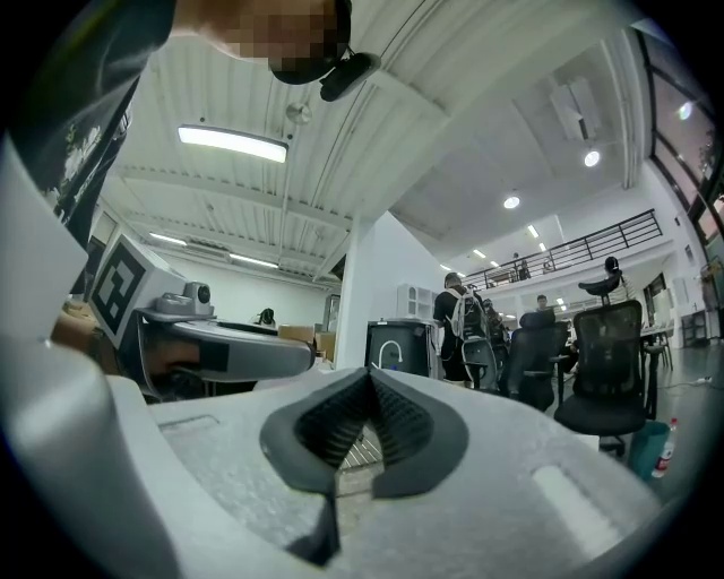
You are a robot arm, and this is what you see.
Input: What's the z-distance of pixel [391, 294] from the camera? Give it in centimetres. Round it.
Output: 320 centimetres
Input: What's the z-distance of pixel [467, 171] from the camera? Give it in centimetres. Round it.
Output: 408 centimetres
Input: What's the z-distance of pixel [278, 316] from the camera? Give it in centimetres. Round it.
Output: 455 centimetres
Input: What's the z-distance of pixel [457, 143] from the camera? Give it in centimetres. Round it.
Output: 106 centimetres
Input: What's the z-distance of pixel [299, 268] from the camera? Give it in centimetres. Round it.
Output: 477 centimetres
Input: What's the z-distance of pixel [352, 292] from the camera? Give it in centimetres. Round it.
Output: 192 centimetres
